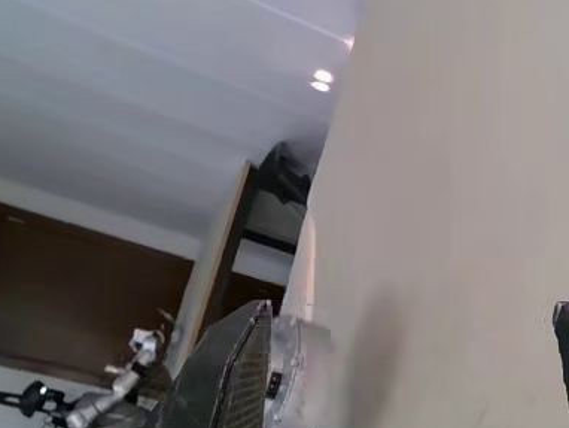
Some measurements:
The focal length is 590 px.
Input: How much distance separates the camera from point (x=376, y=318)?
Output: 44.7cm
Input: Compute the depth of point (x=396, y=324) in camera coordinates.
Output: 40.3cm
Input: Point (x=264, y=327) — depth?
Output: 10.6cm
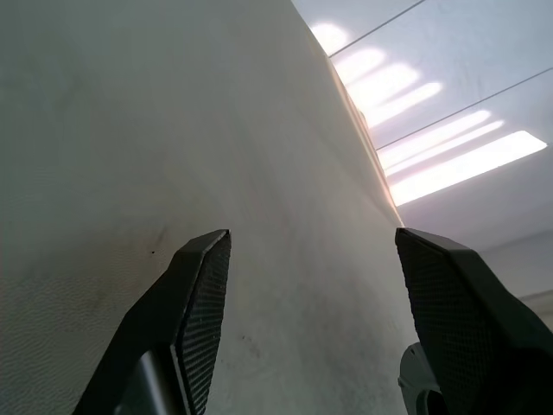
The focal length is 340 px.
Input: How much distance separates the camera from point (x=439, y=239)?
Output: 8.8cm
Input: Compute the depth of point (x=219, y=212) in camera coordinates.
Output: 17.2cm
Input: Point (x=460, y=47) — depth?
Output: 89.1cm
